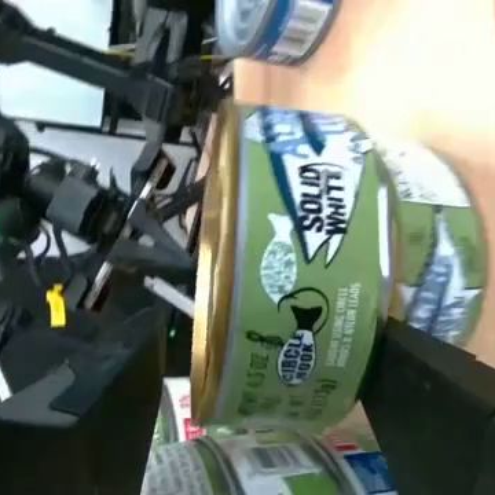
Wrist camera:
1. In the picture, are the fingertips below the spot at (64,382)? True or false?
False.
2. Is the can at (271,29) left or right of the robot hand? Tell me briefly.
Pretty sure it's right.
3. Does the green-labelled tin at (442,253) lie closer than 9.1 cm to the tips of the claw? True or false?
True
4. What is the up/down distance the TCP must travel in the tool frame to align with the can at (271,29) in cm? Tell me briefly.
7.9 cm up relative to the gripper axis.
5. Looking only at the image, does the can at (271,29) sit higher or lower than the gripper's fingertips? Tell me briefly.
In the image, the can at (271,29) appears higher than the gripper's fingertips.
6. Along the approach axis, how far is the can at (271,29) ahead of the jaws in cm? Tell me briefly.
About 13.4 cm along the axis.
